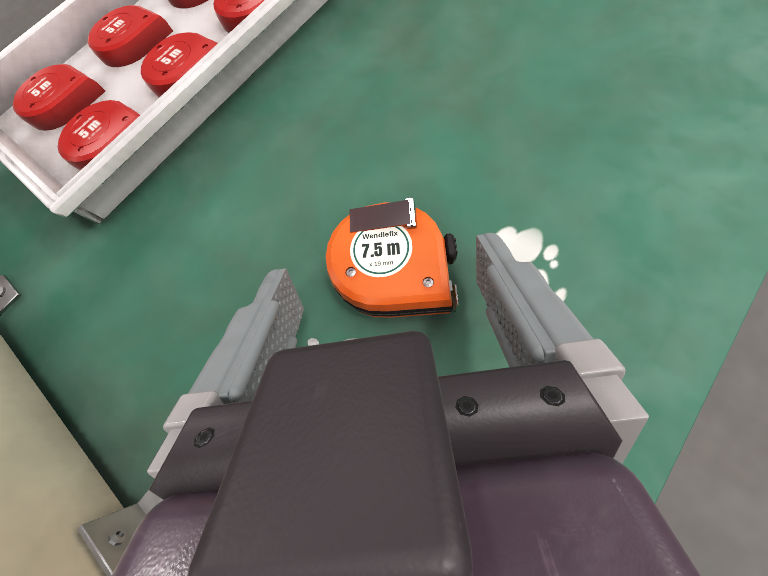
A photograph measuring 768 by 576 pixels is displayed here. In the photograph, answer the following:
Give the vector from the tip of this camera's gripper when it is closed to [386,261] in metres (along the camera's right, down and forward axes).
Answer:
(0.002, -0.008, 0.014)

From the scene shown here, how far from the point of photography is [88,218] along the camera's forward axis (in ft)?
0.81

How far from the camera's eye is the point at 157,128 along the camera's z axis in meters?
0.25

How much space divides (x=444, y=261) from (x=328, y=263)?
67 millimetres

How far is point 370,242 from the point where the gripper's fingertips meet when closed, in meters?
0.03

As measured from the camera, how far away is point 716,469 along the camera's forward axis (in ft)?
2.54

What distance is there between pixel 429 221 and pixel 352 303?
6.5 centimetres

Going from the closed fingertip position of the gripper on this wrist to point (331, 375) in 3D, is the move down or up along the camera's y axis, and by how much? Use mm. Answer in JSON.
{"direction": "down", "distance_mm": 22}

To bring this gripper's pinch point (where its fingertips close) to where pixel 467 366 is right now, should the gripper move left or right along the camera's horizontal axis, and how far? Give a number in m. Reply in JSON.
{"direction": "right", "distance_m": 0.050}

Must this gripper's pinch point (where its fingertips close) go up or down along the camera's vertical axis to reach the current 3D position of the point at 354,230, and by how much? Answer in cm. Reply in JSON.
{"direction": "up", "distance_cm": 2.7}

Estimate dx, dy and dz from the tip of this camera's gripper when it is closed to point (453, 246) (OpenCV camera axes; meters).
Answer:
(0.042, -0.018, 0.022)

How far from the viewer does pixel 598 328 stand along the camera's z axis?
0.580ft

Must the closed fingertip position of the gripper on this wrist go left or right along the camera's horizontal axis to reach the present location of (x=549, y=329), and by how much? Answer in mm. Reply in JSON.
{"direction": "right", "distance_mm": 49}

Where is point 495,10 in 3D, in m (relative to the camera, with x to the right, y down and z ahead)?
(0.100, -0.250, 0.273)

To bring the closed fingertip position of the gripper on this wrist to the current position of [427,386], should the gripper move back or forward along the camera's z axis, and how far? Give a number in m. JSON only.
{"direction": "back", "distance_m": 0.112}

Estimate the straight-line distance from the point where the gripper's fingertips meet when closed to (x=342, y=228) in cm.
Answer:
4.5

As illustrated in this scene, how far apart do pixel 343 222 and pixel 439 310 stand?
7.8 cm

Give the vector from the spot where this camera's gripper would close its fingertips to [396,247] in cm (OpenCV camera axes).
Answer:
(0.7, -1.6, 1.5)

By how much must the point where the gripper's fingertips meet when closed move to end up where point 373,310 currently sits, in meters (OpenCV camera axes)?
(-0.006, 0.020, 0.016)

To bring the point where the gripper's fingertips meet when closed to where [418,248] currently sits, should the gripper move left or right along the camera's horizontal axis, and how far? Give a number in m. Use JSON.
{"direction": "right", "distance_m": 0.020}
